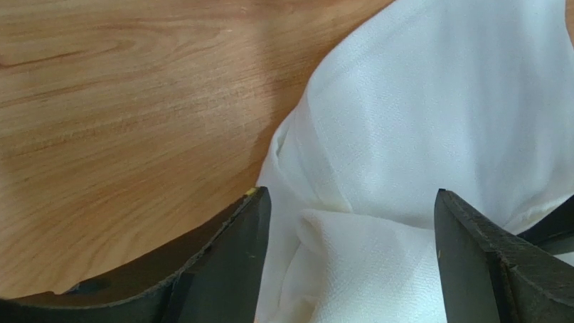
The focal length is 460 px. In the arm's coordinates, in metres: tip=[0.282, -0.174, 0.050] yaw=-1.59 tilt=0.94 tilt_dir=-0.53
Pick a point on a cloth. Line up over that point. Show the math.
Cloth: pixel (450, 102)
Going straight down, the gripper lands at: (299, 185)
Offset right in the picture ≈ 0.083 m
Offset up in the picture ≈ 0.033 m
Picture right, in the arm's axes = (cos(yaw), sin(yaw)) = (cos(-1.59), sin(-1.59)) = (-0.019, -1.000)
Picture up, in the arm's axes = (-sin(yaw), cos(yaw)) = (1.000, -0.019)
Move = offset right * picture right + offset up * picture up = 0.083 * (-0.019, -1.000) + 0.033 * (1.000, -0.019) = (0.031, -0.084) m
New position = tip + move = (0.282, -0.174) + (0.031, -0.084) = (0.313, -0.258) m
Length of the move = sqrt(0.031^2 + (-0.084)^2) = 0.090 m
Lined up to begin with (within 0.02 m)? 0.090 >= 0.02, so no
